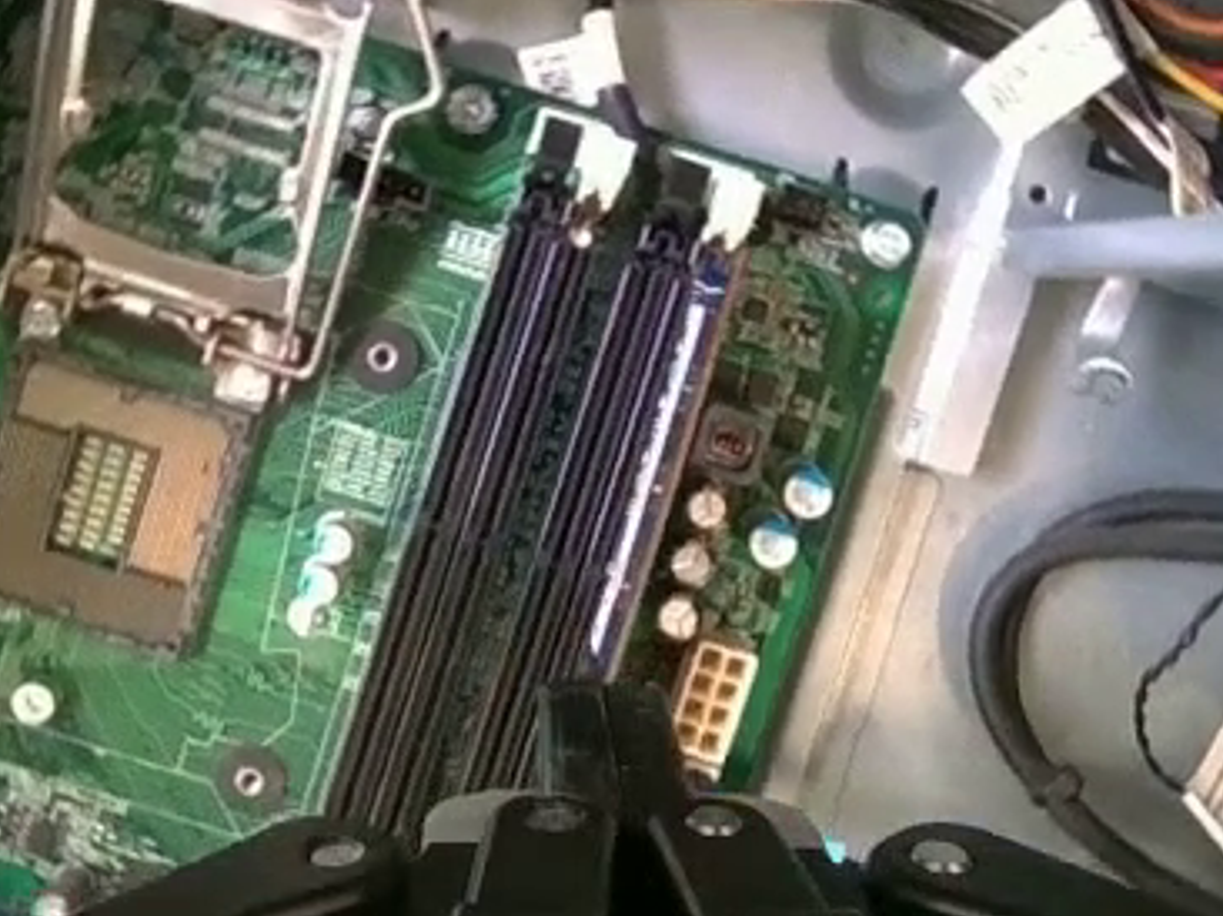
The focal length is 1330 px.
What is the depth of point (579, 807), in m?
0.115
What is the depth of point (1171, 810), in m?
0.236
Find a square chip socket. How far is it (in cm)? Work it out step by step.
Location: (105, 486)
Opposite edges: (66, 617), (137, 390)
Apparent size = sqrt((137 - 66)**2 + (617 - 390)**2) = 238 px
Actual size ~ 4.0 cm
Depth = focal length * actual size / apparent size = 1330 * 4.0 / 238 = 22.4 cm
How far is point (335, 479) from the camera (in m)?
0.220
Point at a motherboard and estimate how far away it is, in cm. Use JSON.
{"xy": [68, 416], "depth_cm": 21.7}
